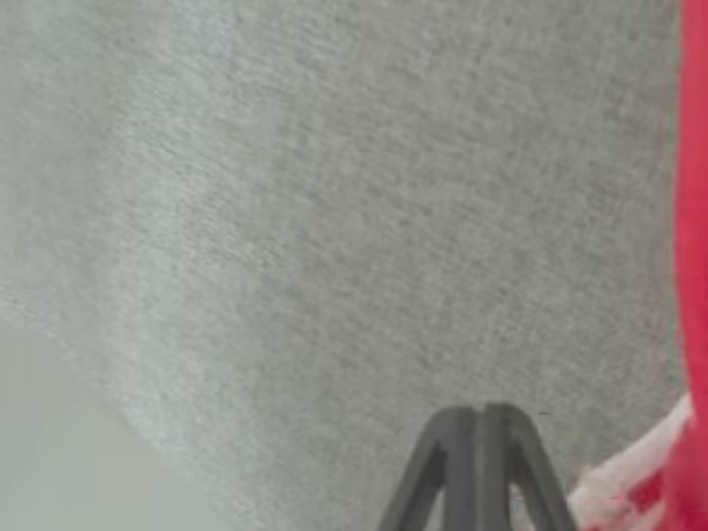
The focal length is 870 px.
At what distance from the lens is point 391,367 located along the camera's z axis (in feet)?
0.463

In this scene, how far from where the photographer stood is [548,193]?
124 mm

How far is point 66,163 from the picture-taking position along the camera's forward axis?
0.225 meters

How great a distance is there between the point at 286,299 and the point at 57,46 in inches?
4.44

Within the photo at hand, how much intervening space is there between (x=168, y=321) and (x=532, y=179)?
8.9cm

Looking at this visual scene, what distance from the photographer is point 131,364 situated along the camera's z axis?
0.193 m

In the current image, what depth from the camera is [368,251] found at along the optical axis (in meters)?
0.147

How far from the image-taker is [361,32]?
6.16 inches

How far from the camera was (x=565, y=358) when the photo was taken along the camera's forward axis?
0.390ft

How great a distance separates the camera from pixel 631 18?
120 millimetres

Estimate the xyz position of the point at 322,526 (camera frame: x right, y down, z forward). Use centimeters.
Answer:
(-0.6, 4.4, 14.6)

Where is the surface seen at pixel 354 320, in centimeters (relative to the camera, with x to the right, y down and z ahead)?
(0.0, 0.9, 14.8)

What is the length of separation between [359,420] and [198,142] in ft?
0.232

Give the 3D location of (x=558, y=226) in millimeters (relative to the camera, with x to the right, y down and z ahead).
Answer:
(29, -6, 122)

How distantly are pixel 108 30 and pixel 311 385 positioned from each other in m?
0.109

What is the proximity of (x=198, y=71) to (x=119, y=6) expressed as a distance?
4.1cm

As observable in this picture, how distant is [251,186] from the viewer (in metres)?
0.172
